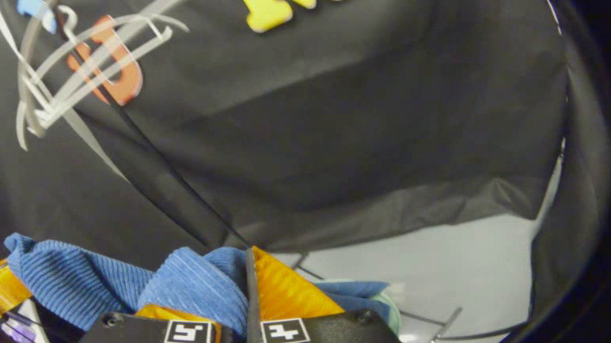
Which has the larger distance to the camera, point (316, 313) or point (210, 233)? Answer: point (210, 233)
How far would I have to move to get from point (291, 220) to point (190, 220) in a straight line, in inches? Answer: 17.5
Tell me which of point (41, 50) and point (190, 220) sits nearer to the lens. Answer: point (41, 50)
